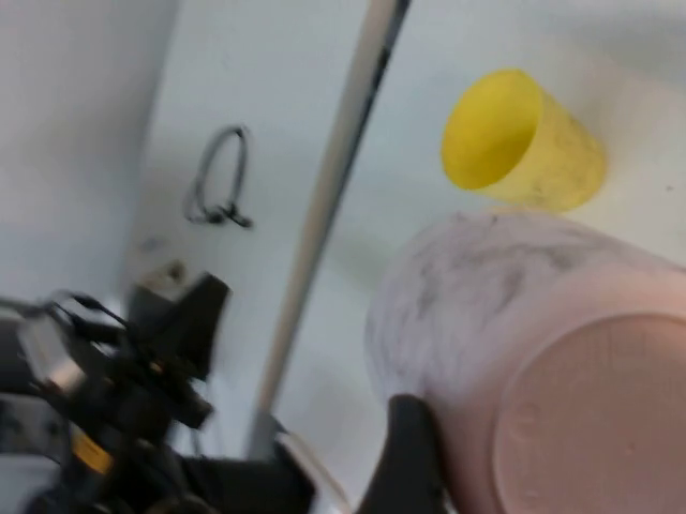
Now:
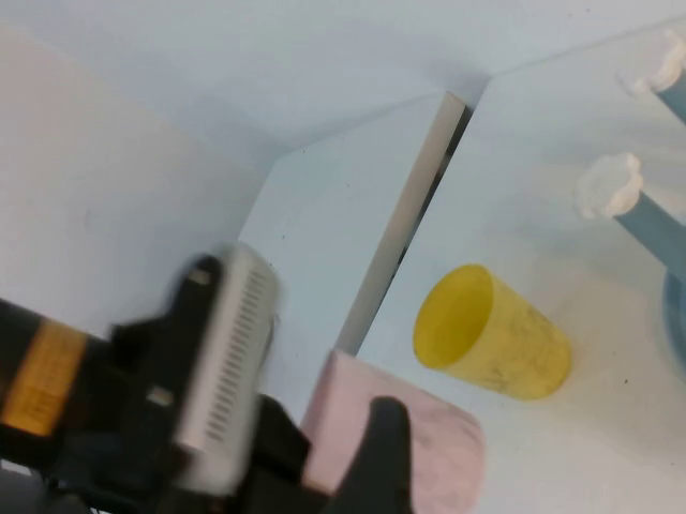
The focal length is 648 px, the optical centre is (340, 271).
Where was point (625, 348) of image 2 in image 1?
[668, 151]
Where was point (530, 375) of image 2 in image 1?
[567, 187]
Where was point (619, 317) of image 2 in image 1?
[660, 118]
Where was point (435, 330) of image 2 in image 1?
[465, 148]
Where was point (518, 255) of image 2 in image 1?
[537, 53]
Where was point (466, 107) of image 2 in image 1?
out of view
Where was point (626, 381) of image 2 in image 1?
[669, 186]
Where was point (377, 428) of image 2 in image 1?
on the gripper
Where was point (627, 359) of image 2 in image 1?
[670, 163]
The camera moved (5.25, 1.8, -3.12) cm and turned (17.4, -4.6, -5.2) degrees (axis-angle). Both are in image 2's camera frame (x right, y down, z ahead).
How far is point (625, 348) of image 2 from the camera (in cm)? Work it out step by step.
Match in image 1: (668, 151)
Lens distortion: small
With the camera's turn undone = (668, 151) rotated by (-17.4, 4.6, 5.2) degrees = (736, 382)
Disparity in x = 736 - 625 = 111 px
Pixels from centre = 736 - 340 = 396 px
Depth = (focal length * move right - pixels from centre * move ahead) / disparity = (648 * 5.25 - 396 * (-3.12)) / 111 = (3402 - (-1235.52)) / 111 = 4637.52 / 111 = 41.8 cm
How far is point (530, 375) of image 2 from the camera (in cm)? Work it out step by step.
Match in image 1: (567, 187)
Lens distortion: small
With the camera's turn undone = (567, 187) rotated by (-17.4, 4.6, 5.2) degrees = (629, 410)
Disparity in x = 629 - 530 = 99 px
Pixels from centre = 629 - 340 = 289 px
Depth = (focal length * move right - pixels from centre * move ahead) / disparity = (648 * 5.25 - 289 * (-3.12)) / 99 = (3402 - (-901.68)) / 99 = 4303.68 / 99 = 43.5 cm
